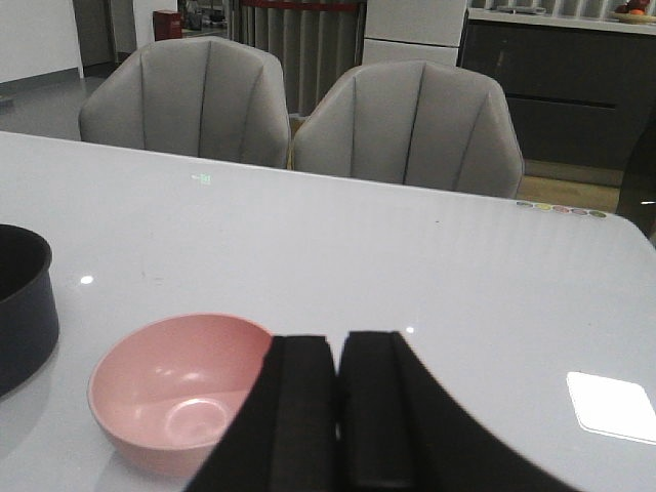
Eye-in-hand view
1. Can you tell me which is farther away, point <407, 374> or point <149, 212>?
point <149, 212>
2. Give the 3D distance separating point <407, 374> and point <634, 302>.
approx. 0.605 metres
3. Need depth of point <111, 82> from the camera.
approx. 1.156 metres
